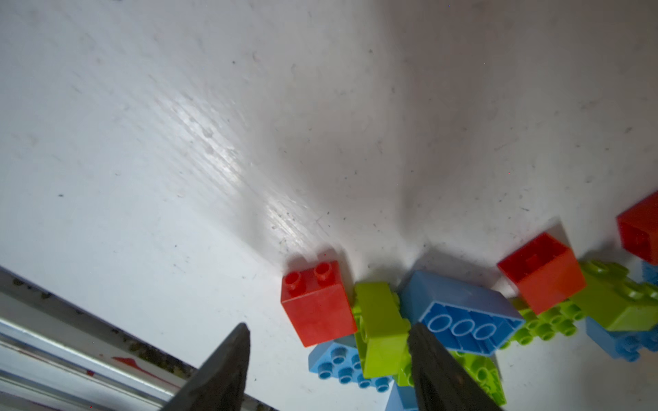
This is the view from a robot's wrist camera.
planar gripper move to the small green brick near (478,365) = Right 4.0 inches, then down 2.9 inches.
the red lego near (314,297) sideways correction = Left 0.2 inches.
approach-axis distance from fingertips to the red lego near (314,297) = 0.8 inches.
